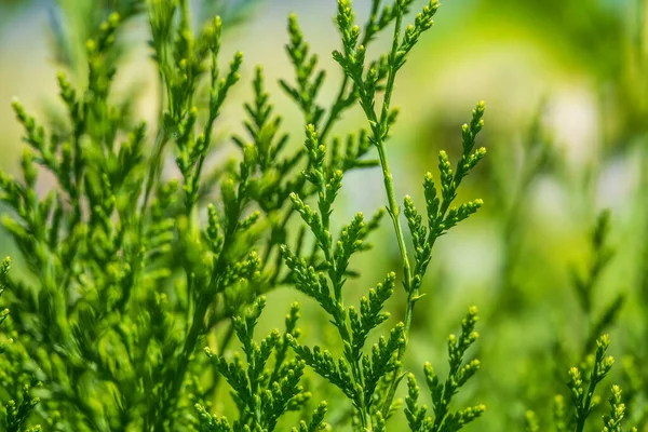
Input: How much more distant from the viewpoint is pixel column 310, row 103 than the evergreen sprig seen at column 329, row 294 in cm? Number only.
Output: 5.0
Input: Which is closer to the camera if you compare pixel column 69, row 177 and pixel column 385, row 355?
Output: pixel column 385, row 355
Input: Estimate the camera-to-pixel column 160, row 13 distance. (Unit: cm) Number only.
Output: 32.2
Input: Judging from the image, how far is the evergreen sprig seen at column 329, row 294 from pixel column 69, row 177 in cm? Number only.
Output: 11.0
